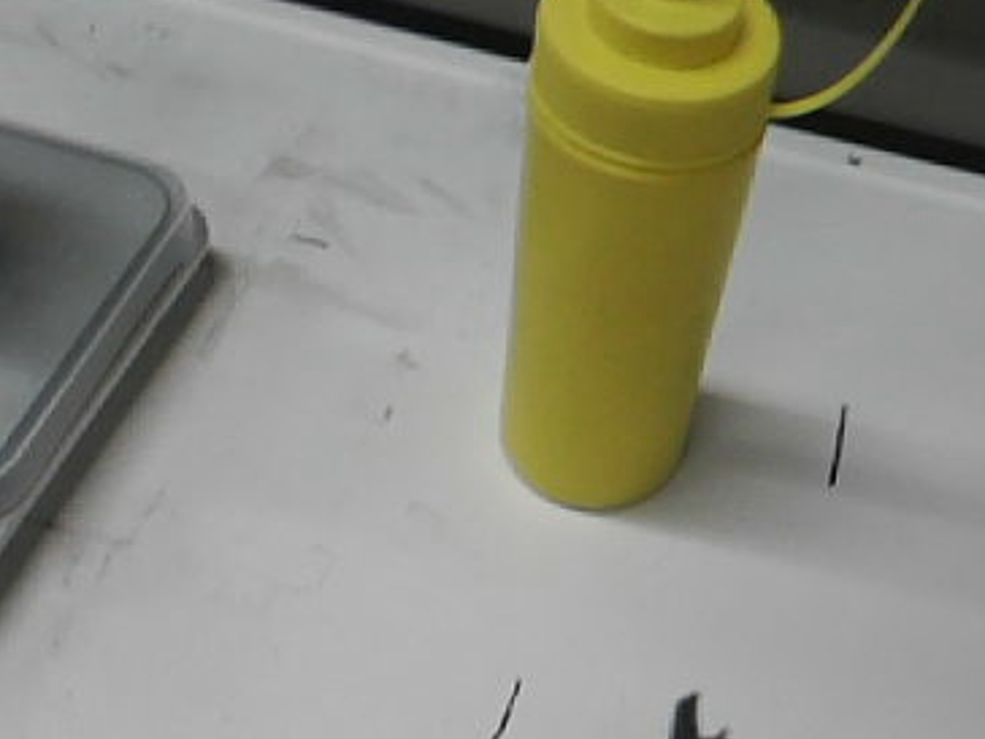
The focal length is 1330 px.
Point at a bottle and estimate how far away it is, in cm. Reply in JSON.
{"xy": [656, 50], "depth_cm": 31.4}
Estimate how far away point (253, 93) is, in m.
0.544
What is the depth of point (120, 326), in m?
0.424
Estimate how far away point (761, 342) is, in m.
0.504
